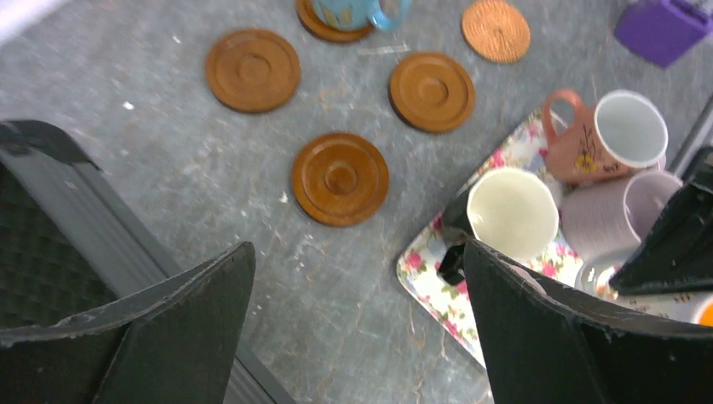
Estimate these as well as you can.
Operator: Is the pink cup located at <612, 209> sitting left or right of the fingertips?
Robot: right
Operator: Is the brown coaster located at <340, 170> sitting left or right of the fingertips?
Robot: left
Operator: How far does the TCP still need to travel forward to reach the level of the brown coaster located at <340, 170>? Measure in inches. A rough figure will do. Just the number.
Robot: 8
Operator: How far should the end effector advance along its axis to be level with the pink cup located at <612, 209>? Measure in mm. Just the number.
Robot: 147
